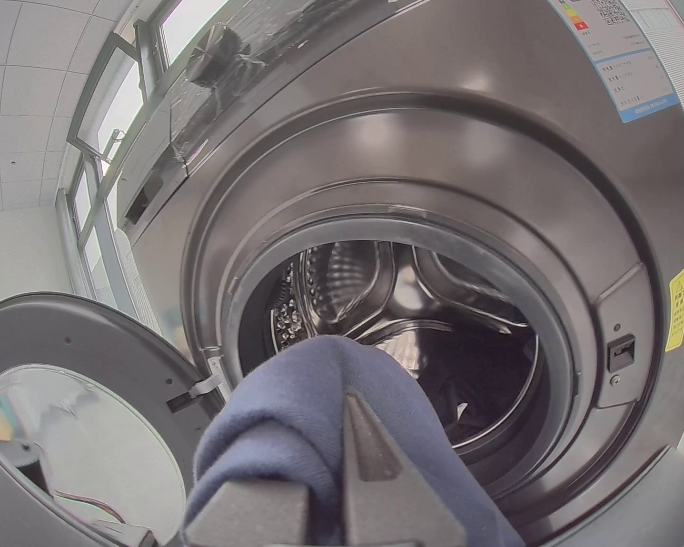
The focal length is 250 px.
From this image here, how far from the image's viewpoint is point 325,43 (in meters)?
0.123

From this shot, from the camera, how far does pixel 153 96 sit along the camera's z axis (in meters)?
1.124

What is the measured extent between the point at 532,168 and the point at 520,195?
0.66 inches

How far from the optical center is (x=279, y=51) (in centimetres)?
13.4

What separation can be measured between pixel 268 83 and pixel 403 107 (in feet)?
0.334

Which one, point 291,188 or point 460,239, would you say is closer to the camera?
point 460,239

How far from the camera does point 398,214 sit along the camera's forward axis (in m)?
0.149

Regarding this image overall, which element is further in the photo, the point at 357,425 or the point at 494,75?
the point at 494,75

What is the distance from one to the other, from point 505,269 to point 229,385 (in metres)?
0.305

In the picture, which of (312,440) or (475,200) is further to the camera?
(475,200)

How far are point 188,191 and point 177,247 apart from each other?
0.071 metres

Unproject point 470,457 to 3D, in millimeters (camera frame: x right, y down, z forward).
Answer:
(148, 208, 228)

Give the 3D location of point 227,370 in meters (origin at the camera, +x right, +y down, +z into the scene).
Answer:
(-0.134, 0.117, 0.266)

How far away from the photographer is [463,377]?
323 millimetres

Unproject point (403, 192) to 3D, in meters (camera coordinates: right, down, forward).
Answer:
(0.038, -0.050, 0.146)

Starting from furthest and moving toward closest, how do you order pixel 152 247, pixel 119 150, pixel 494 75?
pixel 119 150, pixel 152 247, pixel 494 75

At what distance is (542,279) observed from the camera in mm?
124

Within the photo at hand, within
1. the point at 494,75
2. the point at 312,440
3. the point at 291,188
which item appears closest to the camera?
the point at 312,440

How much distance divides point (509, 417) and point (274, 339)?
0.296 meters

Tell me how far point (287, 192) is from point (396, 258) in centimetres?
29.9

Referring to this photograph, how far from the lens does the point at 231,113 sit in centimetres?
16.4

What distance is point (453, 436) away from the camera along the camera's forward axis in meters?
0.273

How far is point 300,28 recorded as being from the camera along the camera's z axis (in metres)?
0.122
